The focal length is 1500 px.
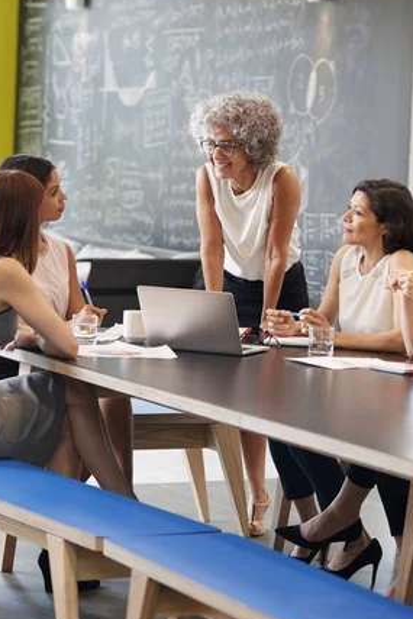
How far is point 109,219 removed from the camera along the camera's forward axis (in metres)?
10.9

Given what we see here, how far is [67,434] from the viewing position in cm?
436

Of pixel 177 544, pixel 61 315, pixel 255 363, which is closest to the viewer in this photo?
pixel 177 544

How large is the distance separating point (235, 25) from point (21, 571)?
516cm

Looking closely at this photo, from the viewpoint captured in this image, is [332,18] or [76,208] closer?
[332,18]

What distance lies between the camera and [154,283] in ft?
29.3

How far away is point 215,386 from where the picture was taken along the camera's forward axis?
143 inches

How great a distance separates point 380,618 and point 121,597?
1684 millimetres

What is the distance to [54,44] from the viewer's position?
1152 cm

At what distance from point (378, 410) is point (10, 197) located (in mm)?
1322

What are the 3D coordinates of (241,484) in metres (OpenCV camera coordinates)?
(0.12, 0.58, 5.02)

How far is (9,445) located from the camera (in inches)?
164

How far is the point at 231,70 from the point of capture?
9.17 m

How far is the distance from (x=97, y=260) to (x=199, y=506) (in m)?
3.53

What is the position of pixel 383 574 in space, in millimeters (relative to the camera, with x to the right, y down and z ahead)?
(567, 851, 4855)

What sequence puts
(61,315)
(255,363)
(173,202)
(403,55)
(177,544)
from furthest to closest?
(173,202)
(403,55)
(61,315)
(255,363)
(177,544)

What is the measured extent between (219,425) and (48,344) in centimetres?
87

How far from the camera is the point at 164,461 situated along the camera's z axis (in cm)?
675

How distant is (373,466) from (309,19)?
231 inches

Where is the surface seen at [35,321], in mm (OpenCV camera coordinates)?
(-459, 31, 4030)

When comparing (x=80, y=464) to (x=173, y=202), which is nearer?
(x=80, y=464)

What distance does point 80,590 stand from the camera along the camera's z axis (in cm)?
449
